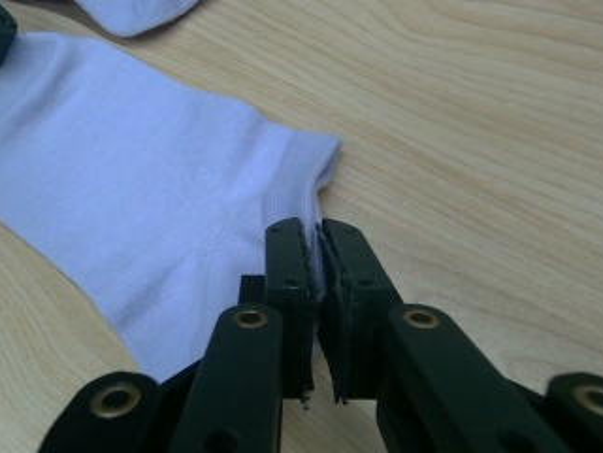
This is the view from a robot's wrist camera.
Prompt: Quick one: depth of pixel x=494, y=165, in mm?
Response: It's 137 mm away.

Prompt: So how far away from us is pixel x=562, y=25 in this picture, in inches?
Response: Pixel x=562, y=25 sits about 6.3 in away.

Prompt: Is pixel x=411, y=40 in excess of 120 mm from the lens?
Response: yes

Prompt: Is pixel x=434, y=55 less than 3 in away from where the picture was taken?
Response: no

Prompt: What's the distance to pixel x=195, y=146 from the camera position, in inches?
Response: Around 5.1 in.

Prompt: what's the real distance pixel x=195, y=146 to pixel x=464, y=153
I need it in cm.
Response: They're about 8.9 cm apart.

